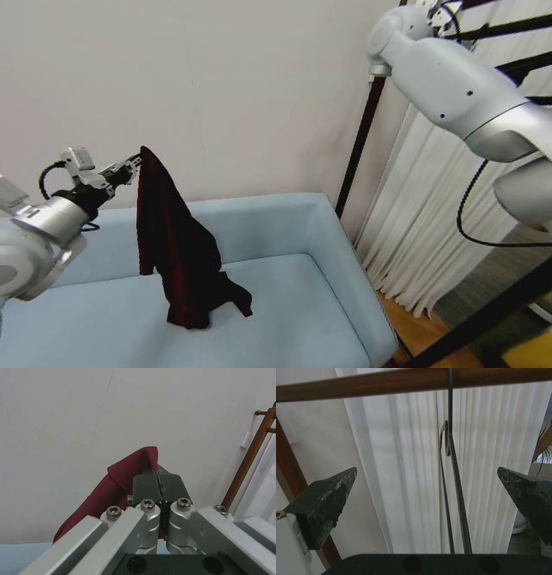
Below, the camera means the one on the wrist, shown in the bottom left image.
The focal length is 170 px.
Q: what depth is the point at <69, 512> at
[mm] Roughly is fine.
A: 577 millimeters.
